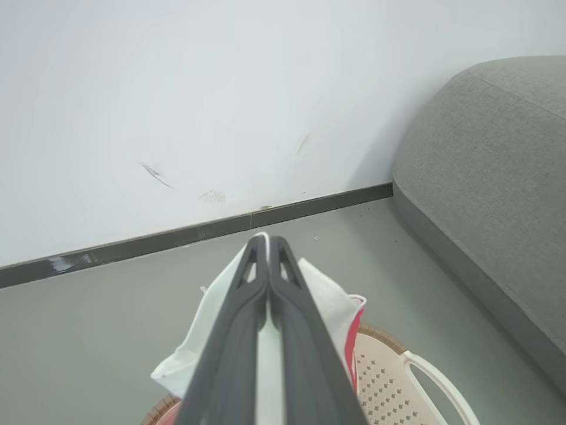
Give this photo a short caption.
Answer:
Gripper above a perforated basket
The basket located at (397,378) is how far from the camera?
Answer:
I'd say 31.0 cm.
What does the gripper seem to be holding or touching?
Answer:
It seems to be pinching a white, cloth-like item with a red edge.
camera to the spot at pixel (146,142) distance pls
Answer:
Its depth is about 41.7 cm.
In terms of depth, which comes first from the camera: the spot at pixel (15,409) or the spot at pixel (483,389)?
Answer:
The spot at pixel (15,409) is nearer the lens.
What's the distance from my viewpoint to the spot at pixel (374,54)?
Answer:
Roughly 44.7 cm.
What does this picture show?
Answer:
A dark gripper is over a white item with a red edge at a light-coloured basket with holes, on a grey floor beside a white wall and a grey padded piece of furniture.
